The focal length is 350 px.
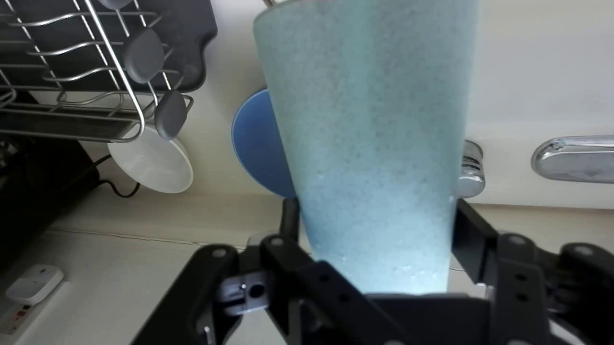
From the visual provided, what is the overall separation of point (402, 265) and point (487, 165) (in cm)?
34.2

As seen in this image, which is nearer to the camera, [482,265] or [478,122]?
[482,265]

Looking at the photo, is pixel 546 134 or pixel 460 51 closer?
pixel 460 51

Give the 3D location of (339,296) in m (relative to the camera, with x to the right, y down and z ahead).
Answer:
(0.008, 0.030, 0.087)

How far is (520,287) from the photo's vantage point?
0.294 feet

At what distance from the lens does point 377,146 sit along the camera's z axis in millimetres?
119

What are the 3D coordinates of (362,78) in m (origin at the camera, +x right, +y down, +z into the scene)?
(0.016, -0.029, 0.108)

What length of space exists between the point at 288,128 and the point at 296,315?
0.063 metres

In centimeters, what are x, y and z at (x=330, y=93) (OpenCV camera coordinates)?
(0.7, -2.6, 11.2)

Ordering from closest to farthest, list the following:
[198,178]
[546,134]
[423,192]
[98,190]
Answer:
[423,192], [546,134], [198,178], [98,190]

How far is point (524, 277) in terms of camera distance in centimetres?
9.3

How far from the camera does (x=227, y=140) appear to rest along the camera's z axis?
515 mm

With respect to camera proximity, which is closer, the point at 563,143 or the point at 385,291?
the point at 385,291

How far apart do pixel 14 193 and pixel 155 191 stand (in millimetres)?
198

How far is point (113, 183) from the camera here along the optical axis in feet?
2.170

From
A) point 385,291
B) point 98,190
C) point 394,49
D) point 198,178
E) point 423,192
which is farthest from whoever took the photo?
point 98,190

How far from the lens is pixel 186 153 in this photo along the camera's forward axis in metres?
0.533

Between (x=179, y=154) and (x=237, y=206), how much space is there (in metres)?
0.123

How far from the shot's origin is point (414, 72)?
10.6 cm

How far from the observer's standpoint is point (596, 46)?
1.030 ft

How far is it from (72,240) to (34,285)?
100mm

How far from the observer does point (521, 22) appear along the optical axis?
31.6 centimetres

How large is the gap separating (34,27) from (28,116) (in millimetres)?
110
